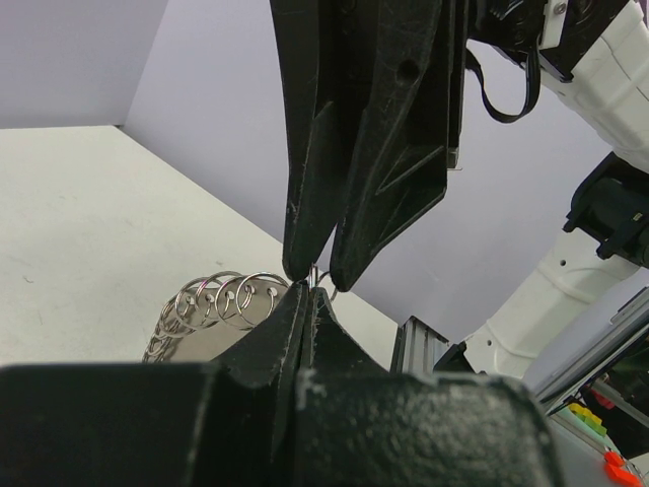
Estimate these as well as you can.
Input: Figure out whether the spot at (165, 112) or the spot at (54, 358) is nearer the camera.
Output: The spot at (54, 358).
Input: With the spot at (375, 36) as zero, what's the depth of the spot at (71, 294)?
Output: About 27.2 cm.
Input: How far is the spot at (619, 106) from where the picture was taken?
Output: About 28.3 cm.
